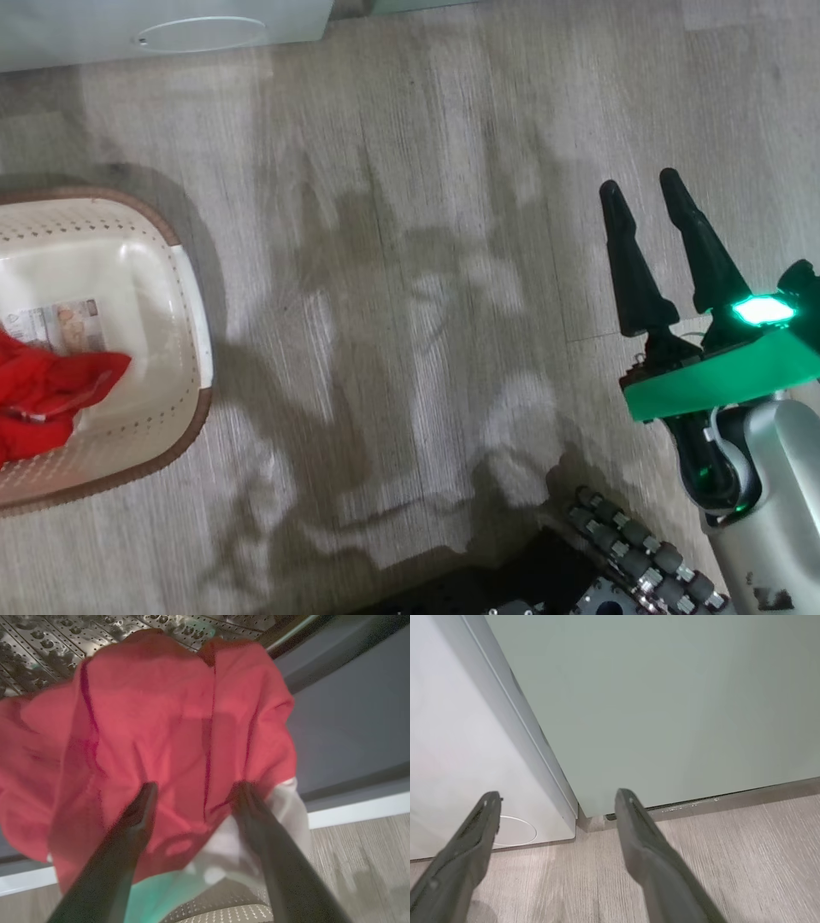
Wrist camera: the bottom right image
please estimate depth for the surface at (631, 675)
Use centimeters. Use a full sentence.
The camera depth at the surface at (631, 675) is 27.6cm.
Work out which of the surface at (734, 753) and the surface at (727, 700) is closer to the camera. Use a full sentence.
From the camera's viewpoint, the closer of the surface at (734, 753) and the surface at (727, 700) is the surface at (727, 700).
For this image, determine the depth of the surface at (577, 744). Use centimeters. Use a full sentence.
Seen from the camera, the surface at (577, 744) lies at a depth of 33.6cm.
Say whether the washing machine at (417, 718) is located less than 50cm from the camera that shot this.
yes
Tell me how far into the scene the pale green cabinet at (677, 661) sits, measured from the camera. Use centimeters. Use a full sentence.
The photo places the pale green cabinet at (677, 661) at a depth of 27.3cm.
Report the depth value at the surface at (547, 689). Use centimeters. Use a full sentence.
Looking through the camera, the surface at (547, 689) is about 27.2cm away.
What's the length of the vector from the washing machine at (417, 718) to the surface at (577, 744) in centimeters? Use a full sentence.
The 3D distance between the washing machine at (417, 718) and the surface at (577, 744) comes to 18.3cm.
